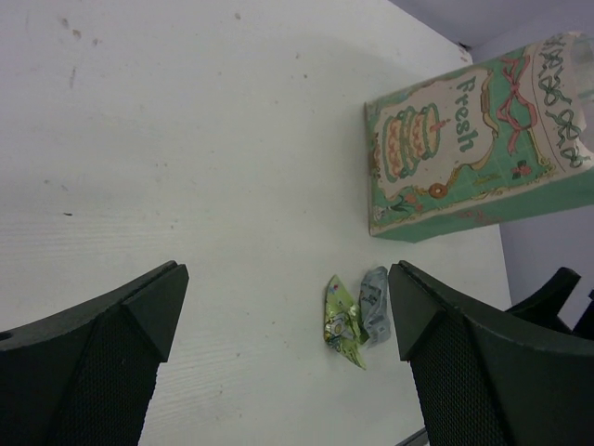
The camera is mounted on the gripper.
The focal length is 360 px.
Where along the depth axis is the point at (125, 23), counting from the camera?
A) 33.9 cm
B) 20.3 cm
C) 12.1 cm
D) 7.3 cm
-> A
Checking: how far is the point at (438, 259) from my camera right now?
A) 98.9 cm
B) 158.4 cm
C) 61.8 cm
D) 38.6 cm
-> C
Give me the depth of the point at (90, 43).
A) 48.8 cm
B) 31.6 cm
-> B
How far away from the viewer does the point at (58, 170) sit?
A) 17.1 cm
B) 28.6 cm
-> B
Which is closest to the camera between the point at (505, 168) and the point at (290, 203)?
A) the point at (290, 203)
B) the point at (505, 168)
-> B
Estimate the real-world distance between the point at (125, 23) and the point at (438, 259).
A) 54.8 cm
B) 94.1 cm
-> A
